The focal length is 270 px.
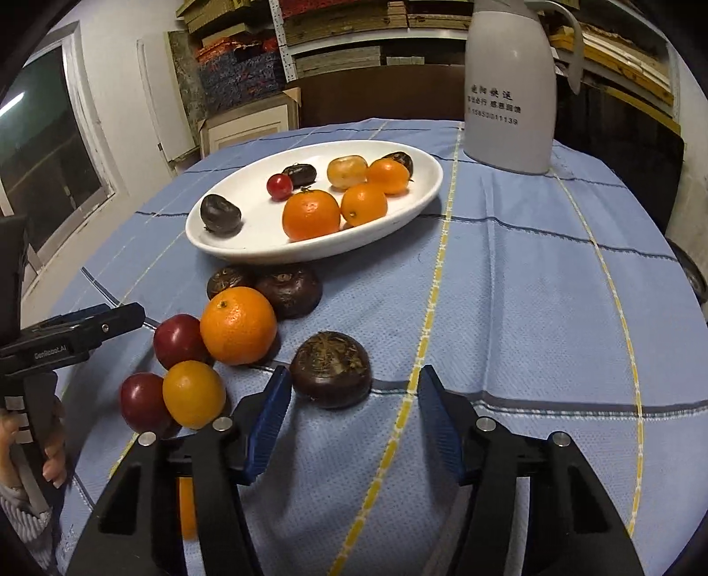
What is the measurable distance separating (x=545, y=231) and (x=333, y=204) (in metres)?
0.193

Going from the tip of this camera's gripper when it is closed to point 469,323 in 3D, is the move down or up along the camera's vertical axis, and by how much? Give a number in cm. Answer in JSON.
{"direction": "up", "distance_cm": 2.4}

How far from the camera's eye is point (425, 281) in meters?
0.181

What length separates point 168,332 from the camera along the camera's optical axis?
0.137m

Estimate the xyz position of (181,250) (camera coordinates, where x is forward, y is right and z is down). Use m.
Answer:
(0.266, -0.202, -0.060)

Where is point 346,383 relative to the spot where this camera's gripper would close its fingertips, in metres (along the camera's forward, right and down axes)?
(-0.020, -0.005, -0.003)

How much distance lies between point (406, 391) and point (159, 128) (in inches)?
64.20

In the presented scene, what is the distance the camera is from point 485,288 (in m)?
0.169

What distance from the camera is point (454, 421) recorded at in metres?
0.080

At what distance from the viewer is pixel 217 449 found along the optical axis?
6.1 cm

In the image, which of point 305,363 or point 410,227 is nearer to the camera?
point 305,363

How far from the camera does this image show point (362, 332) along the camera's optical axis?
0.161 metres

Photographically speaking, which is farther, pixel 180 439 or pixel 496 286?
pixel 496 286

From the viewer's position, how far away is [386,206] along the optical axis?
0.198 m

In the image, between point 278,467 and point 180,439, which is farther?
point 278,467

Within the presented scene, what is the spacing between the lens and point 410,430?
0.118 m

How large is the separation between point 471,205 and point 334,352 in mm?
211

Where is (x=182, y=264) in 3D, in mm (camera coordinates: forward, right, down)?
(246, -185, -40)

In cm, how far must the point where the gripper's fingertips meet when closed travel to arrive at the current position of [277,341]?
6.3

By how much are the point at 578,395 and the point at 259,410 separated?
16.0 centimetres

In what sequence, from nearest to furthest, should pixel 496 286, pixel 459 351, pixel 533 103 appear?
1. pixel 459 351
2. pixel 496 286
3. pixel 533 103

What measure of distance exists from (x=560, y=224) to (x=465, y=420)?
0.240 meters

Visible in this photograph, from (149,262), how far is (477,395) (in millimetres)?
364

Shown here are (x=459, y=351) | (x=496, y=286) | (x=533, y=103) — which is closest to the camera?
(x=459, y=351)

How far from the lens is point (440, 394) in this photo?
9.8 centimetres

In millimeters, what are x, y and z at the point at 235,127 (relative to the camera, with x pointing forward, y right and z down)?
(1072, -607, -881)

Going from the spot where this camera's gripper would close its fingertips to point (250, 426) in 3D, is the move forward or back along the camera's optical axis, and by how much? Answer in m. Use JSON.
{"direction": "back", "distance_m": 0.055}
